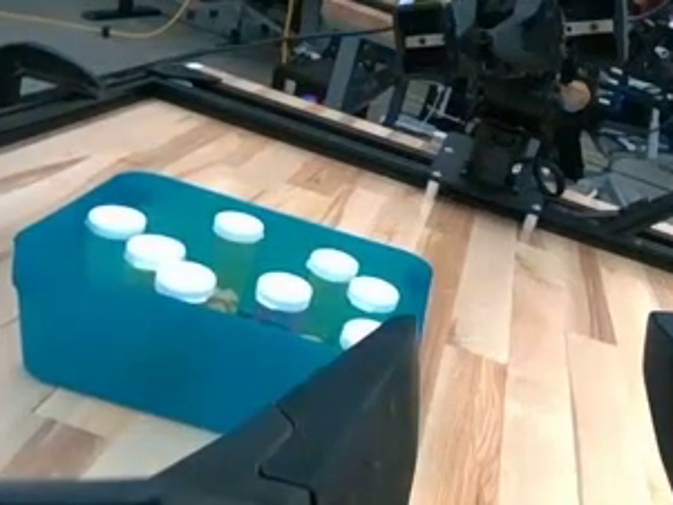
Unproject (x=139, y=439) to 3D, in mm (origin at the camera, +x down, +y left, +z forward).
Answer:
(83, 86, 351)

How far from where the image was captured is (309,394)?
81 millimetres

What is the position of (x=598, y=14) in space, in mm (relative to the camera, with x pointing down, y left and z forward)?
(-187, -204, 534)

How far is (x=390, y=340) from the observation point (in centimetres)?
9.6

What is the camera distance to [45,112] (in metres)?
0.661

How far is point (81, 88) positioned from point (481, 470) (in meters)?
0.520

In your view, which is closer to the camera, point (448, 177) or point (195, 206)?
point (195, 206)

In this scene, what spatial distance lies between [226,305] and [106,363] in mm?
97

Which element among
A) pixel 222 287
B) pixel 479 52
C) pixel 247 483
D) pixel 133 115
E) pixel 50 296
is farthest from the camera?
pixel 133 115

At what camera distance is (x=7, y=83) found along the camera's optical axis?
70.1 cm

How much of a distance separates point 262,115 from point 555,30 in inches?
14.56

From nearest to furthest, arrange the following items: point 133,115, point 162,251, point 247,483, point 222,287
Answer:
point 247,483 → point 162,251 → point 222,287 → point 133,115

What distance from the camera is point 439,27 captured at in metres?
0.589

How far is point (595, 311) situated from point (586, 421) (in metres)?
0.176

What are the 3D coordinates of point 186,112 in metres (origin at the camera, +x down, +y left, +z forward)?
(-0.146, 0.151, 0.789)

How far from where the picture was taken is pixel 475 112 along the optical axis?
73.6 centimetres

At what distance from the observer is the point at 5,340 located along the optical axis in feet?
1.292

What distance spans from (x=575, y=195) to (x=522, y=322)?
1.119ft

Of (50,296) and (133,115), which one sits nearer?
(50,296)

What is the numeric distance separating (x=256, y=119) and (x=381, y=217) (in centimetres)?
21.6

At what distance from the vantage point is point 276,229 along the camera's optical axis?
1.448ft

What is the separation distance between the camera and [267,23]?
4.209 m
